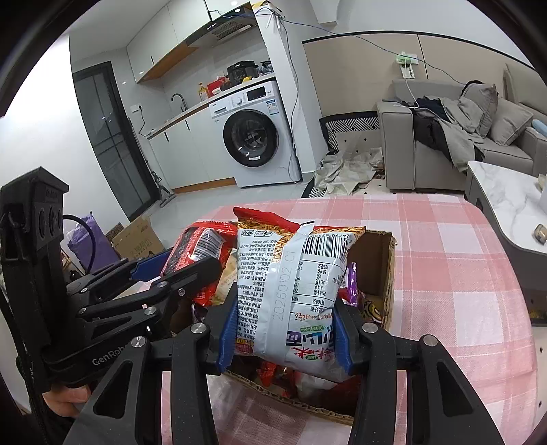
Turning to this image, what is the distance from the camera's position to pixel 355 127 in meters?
1.772

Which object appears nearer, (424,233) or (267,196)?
(424,233)

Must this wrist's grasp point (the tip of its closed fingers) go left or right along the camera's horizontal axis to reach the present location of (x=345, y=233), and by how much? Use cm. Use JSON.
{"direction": "right", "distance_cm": 3.2}

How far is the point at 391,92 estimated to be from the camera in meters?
1.582

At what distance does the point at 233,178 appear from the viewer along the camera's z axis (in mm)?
2186

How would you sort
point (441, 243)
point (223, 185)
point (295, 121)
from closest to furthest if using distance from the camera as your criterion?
point (441, 243), point (295, 121), point (223, 185)

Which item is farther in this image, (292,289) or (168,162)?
(168,162)

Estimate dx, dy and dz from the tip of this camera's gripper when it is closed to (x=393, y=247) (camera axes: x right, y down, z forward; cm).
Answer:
(10.0, -2.7, 4.4)

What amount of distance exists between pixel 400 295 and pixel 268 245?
0.764 ft

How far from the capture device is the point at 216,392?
0.658 feet

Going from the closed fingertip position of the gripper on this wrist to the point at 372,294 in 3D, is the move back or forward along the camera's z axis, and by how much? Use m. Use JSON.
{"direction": "forward", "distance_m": 0.126}

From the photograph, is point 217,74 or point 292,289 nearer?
point 292,289

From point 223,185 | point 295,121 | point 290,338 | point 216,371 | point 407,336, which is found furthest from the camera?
point 223,185

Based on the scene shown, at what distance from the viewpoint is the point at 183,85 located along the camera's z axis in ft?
6.722

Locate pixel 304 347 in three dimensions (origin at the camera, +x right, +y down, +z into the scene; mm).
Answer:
(10, 53, 90)

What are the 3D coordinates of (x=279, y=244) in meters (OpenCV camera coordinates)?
(-0.002, 0.004, 0.109)

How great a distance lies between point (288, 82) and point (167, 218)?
1879 mm

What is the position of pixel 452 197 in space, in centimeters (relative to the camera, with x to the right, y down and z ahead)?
(40.4, -9.4, 37.1)

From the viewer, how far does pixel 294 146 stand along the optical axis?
5.573ft

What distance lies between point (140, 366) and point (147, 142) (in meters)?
3.100

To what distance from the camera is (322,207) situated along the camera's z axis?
0.464 metres

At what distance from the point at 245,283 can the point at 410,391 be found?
0.304 feet

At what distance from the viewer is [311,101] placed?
164.9cm

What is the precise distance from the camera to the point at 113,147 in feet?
6.035

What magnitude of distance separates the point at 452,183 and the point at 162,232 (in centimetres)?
253.4

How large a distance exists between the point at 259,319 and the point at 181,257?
116 mm

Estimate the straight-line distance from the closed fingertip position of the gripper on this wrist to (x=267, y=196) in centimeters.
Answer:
178.9
